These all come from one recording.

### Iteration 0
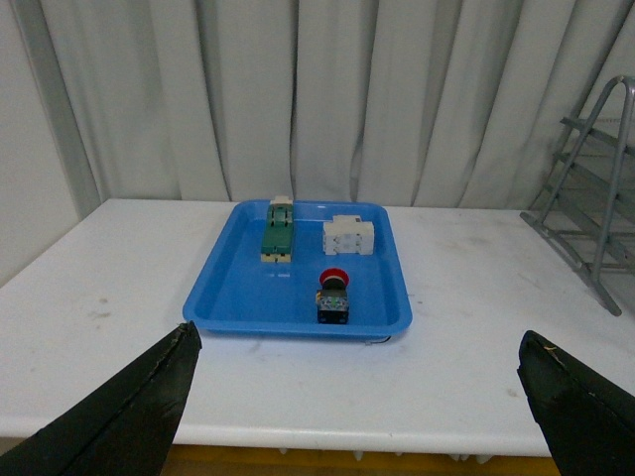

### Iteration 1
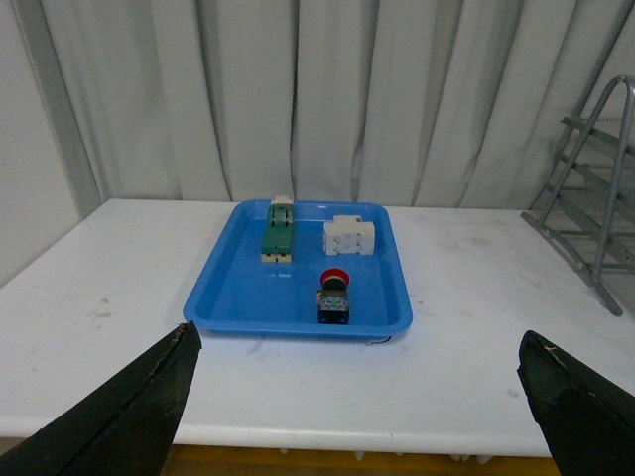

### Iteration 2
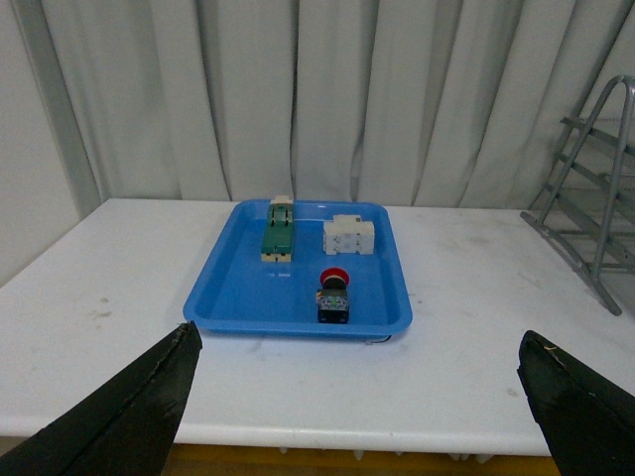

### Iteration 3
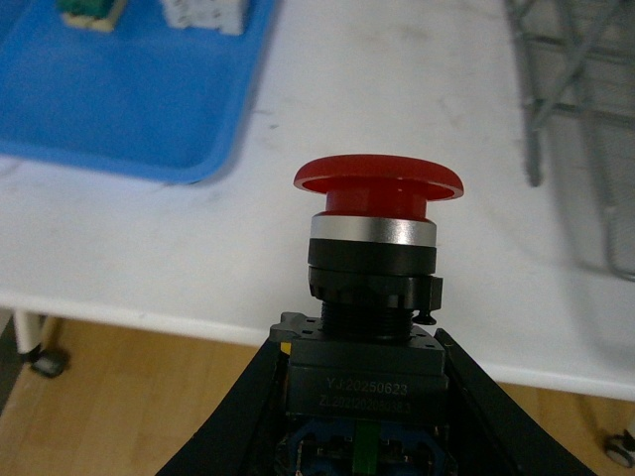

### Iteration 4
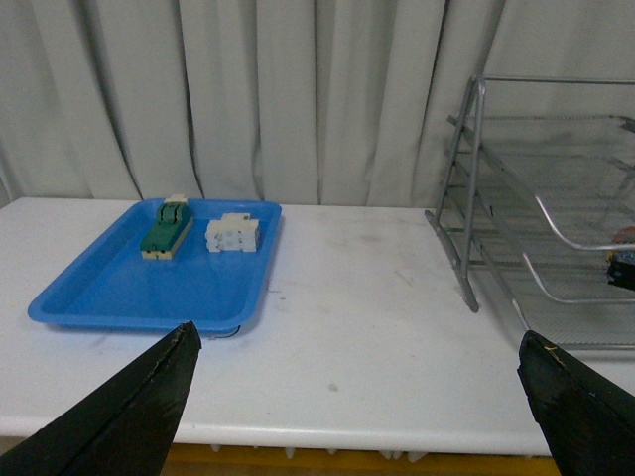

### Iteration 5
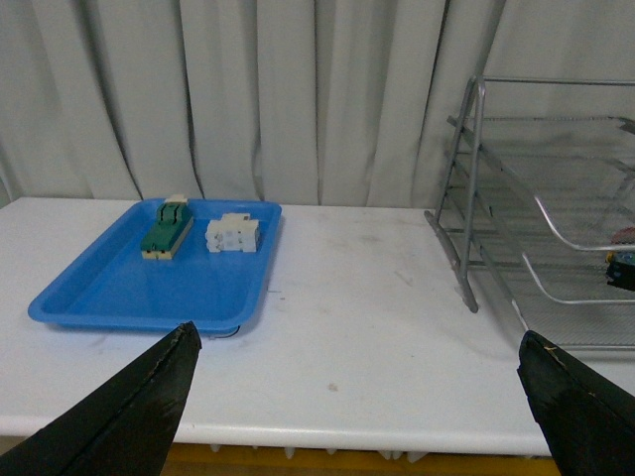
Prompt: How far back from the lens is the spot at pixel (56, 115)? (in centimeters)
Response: 67.1

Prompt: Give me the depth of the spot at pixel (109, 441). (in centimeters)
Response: 6.5

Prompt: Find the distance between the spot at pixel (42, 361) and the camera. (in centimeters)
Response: 42.8

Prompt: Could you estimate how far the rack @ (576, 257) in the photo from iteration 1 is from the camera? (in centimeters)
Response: 59.0

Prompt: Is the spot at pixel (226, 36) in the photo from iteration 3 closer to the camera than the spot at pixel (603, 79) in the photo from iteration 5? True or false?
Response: true

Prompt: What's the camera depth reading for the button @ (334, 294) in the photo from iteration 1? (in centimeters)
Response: 47.9

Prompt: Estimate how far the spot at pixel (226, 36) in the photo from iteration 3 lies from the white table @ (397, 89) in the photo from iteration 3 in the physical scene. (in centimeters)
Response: 18.2

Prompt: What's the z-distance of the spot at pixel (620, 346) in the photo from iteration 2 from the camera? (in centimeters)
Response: 45.7

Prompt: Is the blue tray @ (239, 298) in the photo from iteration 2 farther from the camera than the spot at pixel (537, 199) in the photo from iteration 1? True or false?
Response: false

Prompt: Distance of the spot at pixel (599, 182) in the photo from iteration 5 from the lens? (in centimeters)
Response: 69.1

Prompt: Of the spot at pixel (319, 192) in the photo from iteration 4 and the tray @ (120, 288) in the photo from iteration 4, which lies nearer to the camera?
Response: tray @ (120, 288) in the photo from iteration 4

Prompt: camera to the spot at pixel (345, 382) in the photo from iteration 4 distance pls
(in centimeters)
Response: 40.8

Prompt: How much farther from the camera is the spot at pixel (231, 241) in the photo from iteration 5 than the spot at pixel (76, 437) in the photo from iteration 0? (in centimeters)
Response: 54.4

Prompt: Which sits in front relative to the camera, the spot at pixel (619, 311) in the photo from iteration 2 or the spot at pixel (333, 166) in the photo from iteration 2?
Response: spot at pixel (619, 311) in the photo from iteration 2

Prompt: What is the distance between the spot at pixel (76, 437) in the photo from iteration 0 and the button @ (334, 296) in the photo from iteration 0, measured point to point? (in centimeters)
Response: 41.6

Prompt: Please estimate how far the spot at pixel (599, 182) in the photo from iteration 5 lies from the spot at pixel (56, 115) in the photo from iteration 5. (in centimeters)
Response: 95.1

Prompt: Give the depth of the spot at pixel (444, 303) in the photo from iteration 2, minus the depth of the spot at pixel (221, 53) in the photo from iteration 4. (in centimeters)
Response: -7.9

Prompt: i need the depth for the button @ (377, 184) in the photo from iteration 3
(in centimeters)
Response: 8.2

